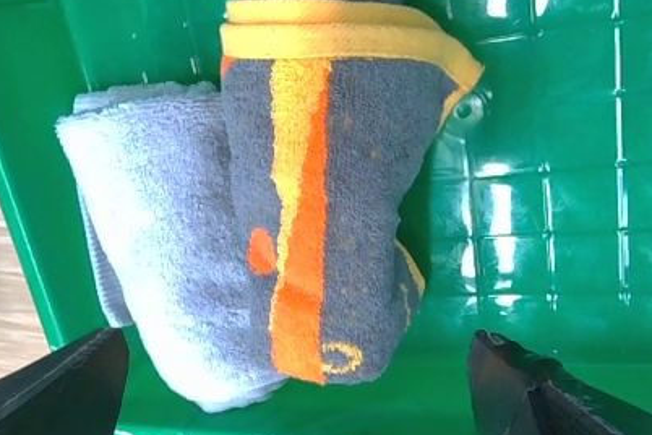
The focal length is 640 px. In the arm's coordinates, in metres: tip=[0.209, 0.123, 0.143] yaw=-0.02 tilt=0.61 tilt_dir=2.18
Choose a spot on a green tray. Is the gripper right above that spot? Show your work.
Green tray: at (625, 218)
Going straight down, the gripper lands at: (379, 240)
Gap right in the image ≈ 0.077 m
Gap up in the image ≈ 0.000 m
Image right, in the arm's axes = (cos(yaw), sin(yaw)) = (cos(-0.02), sin(-0.02)) = (1.000, -0.020)
Image up, in the arm's axes = (-sin(yaw), cos(yaw)) = (0.020, 1.000)
Move = gap right * image right + gap up * image up = 0.077 * (1.000, -0.020) + 0.000 * (0.020, 1.000) = (0.077, -0.002) m
New position = tip + move = (0.209, 0.123) + (0.077, -0.002) = (0.286, 0.121) m
Length of the move = sqrt(0.077^2 + (-0.002)^2) = 0.077 m
Lined up (within 0.02 m)? 0.077 >= 0.02, so no
